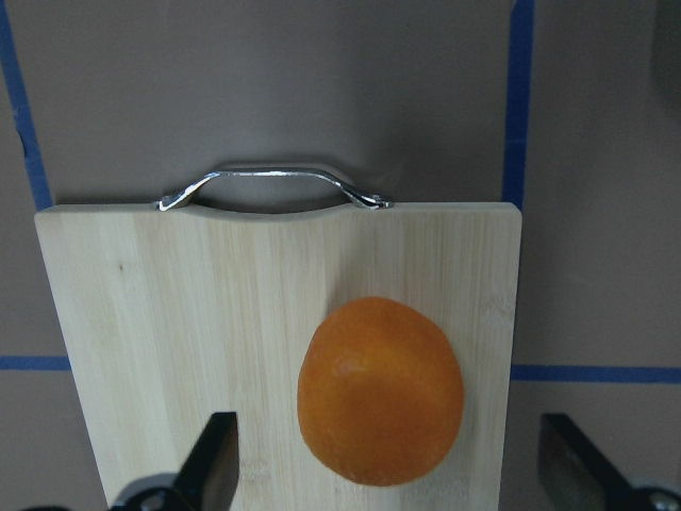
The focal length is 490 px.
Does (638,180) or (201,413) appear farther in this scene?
(201,413)

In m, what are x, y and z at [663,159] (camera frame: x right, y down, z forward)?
(0.142, -0.044, 0.219)

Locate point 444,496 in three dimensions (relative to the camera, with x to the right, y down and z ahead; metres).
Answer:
(0.058, 0.137, 0.282)

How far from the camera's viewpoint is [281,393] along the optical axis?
0.885 ft

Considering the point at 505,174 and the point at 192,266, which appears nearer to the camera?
the point at 505,174

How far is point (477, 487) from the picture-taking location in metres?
0.278

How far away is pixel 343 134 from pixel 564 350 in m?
0.158

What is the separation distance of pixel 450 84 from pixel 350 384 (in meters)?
0.136

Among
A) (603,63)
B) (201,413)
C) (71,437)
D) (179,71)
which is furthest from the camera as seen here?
(71,437)

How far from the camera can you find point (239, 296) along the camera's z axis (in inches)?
9.98

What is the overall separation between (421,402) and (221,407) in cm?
13.5

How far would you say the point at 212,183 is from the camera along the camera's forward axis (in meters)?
0.245

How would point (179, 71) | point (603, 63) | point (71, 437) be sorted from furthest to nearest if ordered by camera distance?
1. point (71, 437)
2. point (179, 71)
3. point (603, 63)

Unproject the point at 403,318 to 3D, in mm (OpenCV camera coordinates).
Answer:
(25, 26, 207)

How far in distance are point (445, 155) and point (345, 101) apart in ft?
0.172

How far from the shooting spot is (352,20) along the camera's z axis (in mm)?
215

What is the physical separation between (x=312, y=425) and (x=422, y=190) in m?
0.117

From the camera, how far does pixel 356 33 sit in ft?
0.710

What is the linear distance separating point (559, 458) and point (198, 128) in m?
0.202

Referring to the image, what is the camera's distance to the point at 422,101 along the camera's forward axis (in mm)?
222

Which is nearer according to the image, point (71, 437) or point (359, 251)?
point (359, 251)

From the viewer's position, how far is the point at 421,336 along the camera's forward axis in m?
0.201

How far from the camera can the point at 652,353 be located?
25.1 centimetres
